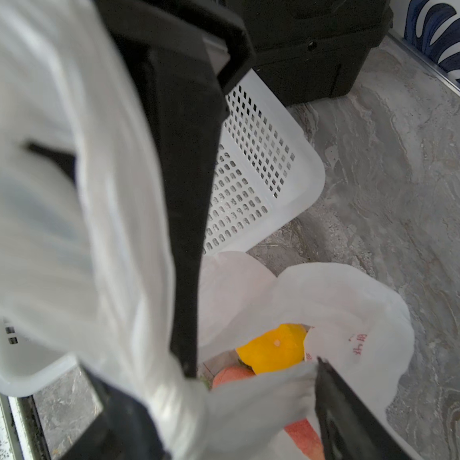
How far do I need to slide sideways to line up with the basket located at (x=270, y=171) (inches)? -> right 1.6
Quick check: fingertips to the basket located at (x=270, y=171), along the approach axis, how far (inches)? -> 10.7
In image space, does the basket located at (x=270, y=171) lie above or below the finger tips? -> above
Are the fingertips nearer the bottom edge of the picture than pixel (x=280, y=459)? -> no
